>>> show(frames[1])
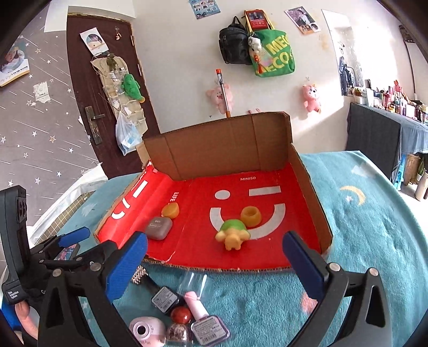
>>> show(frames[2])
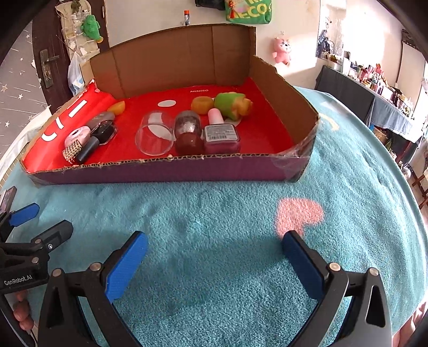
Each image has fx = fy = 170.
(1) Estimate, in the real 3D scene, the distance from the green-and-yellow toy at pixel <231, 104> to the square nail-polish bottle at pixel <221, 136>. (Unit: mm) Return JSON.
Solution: {"estimate_mm": 61}
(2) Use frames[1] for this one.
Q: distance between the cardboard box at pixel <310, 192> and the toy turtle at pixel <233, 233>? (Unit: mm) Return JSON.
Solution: {"estimate_mm": 120}
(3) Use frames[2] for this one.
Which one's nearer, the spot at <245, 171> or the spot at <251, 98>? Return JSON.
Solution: {"estimate": "spot at <245, 171>"}
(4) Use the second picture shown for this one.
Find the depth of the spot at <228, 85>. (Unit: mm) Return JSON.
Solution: {"estimate_mm": 292}
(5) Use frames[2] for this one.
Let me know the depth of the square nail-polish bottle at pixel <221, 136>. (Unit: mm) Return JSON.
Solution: {"estimate_mm": 149}
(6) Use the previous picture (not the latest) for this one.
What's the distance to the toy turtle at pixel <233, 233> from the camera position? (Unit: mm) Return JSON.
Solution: {"estimate_mm": 213}
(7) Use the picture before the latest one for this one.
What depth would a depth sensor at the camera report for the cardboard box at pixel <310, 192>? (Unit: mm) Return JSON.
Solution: {"estimate_mm": 198}
